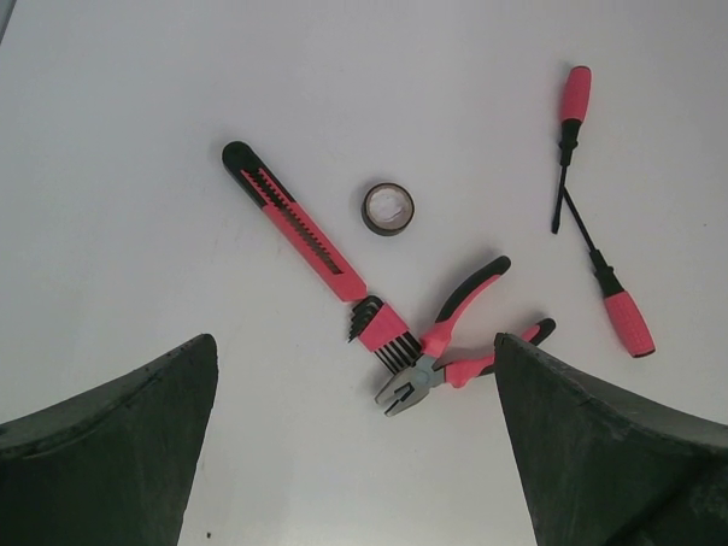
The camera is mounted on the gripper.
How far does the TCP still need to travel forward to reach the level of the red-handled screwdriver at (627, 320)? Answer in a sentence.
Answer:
Along the tool axis, the red-handled screwdriver at (627, 320) sits beyond the tool tip by 5.8 inches.
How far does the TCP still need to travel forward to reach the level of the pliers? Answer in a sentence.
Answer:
Along the tool axis, the pliers sits beyond the tool tip by 3.4 inches.
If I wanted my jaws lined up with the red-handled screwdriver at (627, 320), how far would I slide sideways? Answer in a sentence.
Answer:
The left/right gap between the gripper fingers and the red-handled screwdriver at (627, 320) measures 8.9 inches right.
